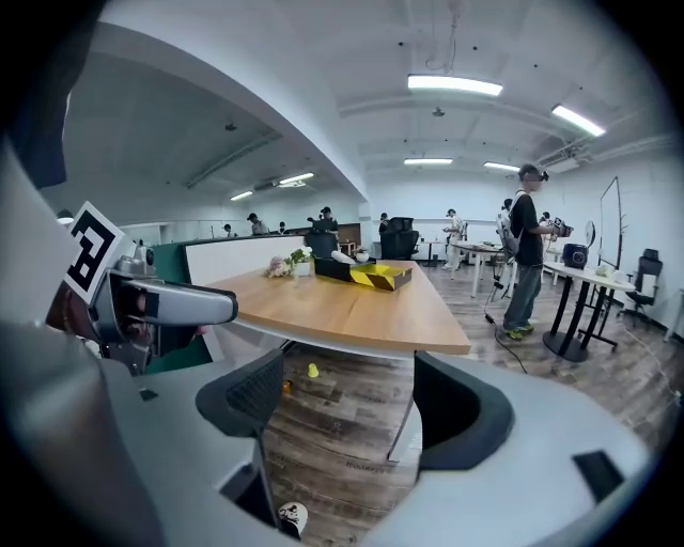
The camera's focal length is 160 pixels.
Question: Depth estimate for the spot at pixel (416, 150), please.
Answer: 3.6 meters.

Question: Say the depth of the spot at pixel (350, 133).
Answer: 3.0 meters.

Question: Is the spot at pixel (325, 126) less than 1 meter out from the lens?
Answer: Nope.

Question: Let me know how far beyond the spot at pixel (405, 231) the spot at pixel (335, 144) sits along the viewing direction.
Answer: 0.6 meters.

Question: Order the spot at pixel (414, 154) and the spot at pixel (480, 345) by distance to the camera: which is closest?
Answer: The spot at pixel (480, 345).

Question: Estimate, in the real 3D scene, the distance from the spot at pixel (325, 126) to the spot at pixel (480, 345).
Answer: 3.3 meters.

Question: Please estimate how far the spot at pixel (350, 133) lies from the spot at pixel (335, 144).
Answer: 1.3 meters.

